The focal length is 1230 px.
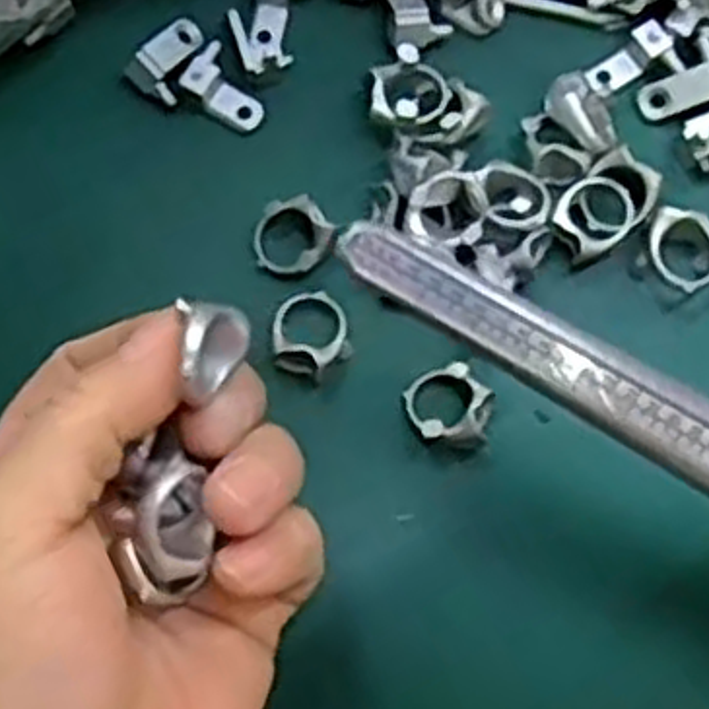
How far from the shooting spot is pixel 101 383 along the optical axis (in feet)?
0.750

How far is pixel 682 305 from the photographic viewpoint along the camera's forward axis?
33.8cm

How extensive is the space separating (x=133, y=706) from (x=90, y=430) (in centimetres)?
5.1

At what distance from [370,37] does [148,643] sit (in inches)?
7.37

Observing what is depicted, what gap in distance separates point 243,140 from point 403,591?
0.130m

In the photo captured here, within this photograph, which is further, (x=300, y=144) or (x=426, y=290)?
(x=300, y=144)

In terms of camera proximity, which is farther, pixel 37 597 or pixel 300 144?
pixel 300 144

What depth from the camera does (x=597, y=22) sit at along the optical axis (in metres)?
0.353

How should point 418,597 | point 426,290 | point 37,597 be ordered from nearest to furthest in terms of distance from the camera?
1. point 37,597
2. point 426,290
3. point 418,597

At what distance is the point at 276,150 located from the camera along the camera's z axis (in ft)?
1.115

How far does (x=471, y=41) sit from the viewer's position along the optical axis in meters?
0.351

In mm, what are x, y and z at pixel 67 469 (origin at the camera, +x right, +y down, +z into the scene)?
(-53, 21, 222)

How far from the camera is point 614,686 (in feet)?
1.028

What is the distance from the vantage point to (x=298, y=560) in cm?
24.1

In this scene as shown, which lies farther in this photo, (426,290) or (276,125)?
(276,125)

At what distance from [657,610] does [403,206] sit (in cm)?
12.2

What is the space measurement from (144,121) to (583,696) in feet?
0.630

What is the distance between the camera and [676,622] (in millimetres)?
316

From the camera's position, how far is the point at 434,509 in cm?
31.9

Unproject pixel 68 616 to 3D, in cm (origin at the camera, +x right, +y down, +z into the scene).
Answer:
(-5.1, 4.7, 21.6)

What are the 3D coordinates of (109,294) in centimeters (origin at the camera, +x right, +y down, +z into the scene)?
(-6.7, -1.6, 33.0)

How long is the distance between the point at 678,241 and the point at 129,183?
151 millimetres

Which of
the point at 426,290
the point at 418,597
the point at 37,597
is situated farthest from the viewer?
the point at 418,597
